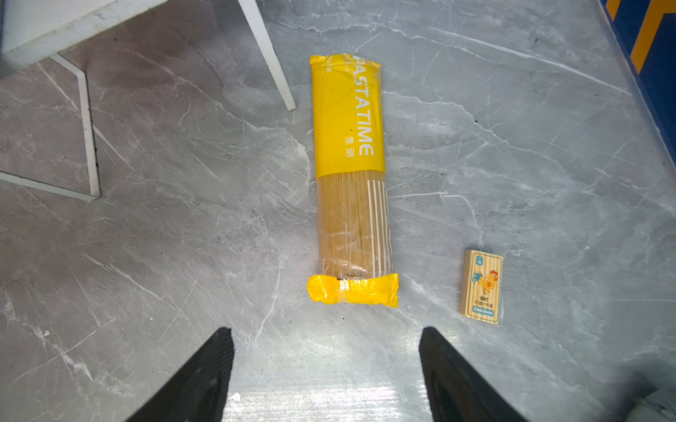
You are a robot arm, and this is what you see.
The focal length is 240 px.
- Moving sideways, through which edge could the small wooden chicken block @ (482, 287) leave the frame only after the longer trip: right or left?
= left
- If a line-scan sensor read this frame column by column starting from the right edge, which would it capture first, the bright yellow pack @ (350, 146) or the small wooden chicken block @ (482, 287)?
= the small wooden chicken block
